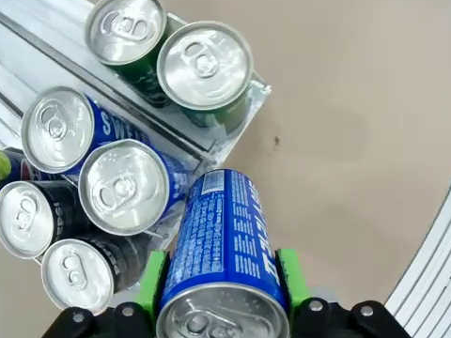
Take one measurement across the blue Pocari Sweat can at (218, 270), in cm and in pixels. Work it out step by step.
Real size ~ 4.2 cm
Endpoints: (167, 270), (277, 270)
Apparent size = 277 - 167 = 110 px
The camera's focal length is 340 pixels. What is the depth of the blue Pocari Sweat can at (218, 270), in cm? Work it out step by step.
Distance = focal length * real size / apparent size = 340 * 4.2 / 110 = 13.0 cm
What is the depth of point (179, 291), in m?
0.106
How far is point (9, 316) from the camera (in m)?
0.314
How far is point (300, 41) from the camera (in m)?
0.324
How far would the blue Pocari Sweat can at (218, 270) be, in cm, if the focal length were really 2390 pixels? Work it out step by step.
Distance = focal length * real size / apparent size = 2390 * 4.2 / 110 = 91.3 cm
